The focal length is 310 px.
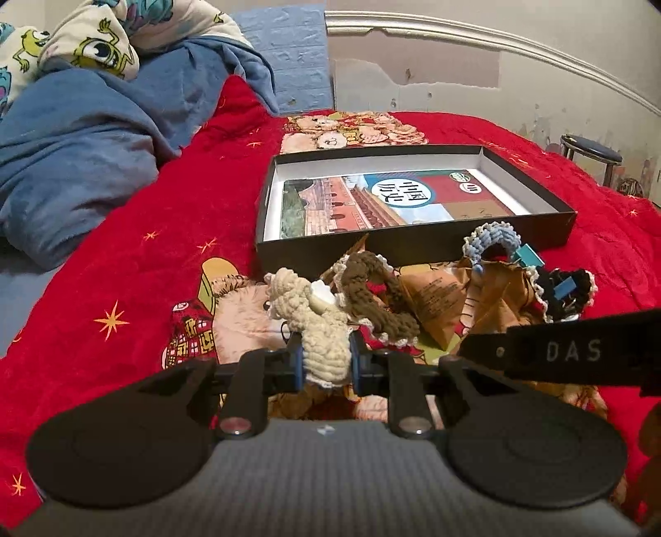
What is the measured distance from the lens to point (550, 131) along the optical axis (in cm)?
112.6

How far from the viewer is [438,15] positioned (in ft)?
2.675

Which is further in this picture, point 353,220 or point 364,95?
point 364,95

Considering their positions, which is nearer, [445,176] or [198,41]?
[445,176]

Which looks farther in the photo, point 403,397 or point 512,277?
point 512,277

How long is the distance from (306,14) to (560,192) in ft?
3.106

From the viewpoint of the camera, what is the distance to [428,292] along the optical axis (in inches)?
7.35

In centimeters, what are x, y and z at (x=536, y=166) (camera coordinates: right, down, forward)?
(38.8, -17.8, 45.4)

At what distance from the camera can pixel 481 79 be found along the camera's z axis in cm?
97.5

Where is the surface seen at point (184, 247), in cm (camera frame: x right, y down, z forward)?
(-14.7, -1.6, 29.7)

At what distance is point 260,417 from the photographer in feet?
0.206

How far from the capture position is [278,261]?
0.798 feet

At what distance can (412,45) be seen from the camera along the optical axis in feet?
2.907

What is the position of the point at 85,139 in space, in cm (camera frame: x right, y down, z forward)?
(-36.1, -18.4, 32.7)

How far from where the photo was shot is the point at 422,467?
4.6cm

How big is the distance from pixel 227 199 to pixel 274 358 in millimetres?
319

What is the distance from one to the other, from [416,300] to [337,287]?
0.054 metres

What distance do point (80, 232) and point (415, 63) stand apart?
113.9 cm

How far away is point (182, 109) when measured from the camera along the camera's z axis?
58.8 cm

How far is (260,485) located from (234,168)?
0.497 m

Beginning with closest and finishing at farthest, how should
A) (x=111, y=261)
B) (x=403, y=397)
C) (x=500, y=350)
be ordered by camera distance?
1. (x=403, y=397)
2. (x=500, y=350)
3. (x=111, y=261)

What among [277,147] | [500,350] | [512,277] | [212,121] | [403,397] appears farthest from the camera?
[212,121]

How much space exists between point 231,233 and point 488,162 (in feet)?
1.239
